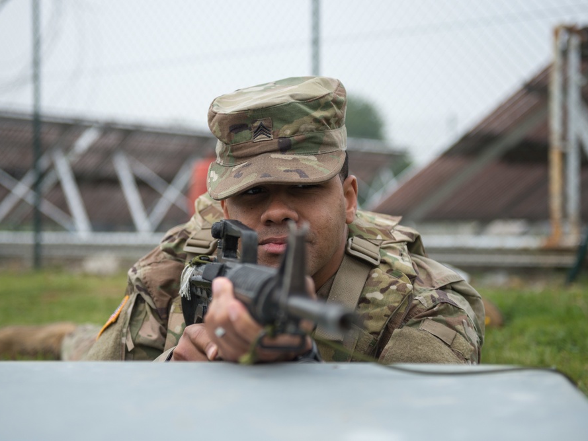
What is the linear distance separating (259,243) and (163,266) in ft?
2.44

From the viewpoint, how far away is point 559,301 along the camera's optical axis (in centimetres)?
439

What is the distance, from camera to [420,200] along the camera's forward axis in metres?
7.07

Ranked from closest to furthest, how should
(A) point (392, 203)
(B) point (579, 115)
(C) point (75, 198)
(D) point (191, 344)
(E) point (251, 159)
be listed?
(D) point (191, 344), (E) point (251, 159), (B) point (579, 115), (A) point (392, 203), (C) point (75, 198)

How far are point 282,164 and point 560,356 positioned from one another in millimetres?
2016

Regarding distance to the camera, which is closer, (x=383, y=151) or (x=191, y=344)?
(x=191, y=344)

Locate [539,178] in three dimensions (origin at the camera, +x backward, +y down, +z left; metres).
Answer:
(-7.54, -0.53, -3.06)

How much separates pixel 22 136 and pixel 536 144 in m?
6.85

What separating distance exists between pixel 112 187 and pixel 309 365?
10.3 m

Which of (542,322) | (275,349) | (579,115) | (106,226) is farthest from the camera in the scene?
(106,226)

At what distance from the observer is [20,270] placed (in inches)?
320

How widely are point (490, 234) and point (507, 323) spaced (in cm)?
628

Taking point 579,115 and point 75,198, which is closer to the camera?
point 579,115

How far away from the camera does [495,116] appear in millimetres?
6080

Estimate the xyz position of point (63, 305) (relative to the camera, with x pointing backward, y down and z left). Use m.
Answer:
(-5.54, 0.80, 2.16)

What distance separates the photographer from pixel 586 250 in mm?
5201

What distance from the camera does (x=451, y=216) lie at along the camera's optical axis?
8189mm

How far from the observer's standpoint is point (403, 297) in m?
2.03

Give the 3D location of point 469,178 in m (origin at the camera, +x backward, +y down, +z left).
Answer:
(-7.08, -0.50, -2.06)

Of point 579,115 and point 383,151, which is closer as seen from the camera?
point 579,115

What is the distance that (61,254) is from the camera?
27.4 feet

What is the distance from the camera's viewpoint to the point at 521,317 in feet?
13.3

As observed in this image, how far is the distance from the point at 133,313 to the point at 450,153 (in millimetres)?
4879
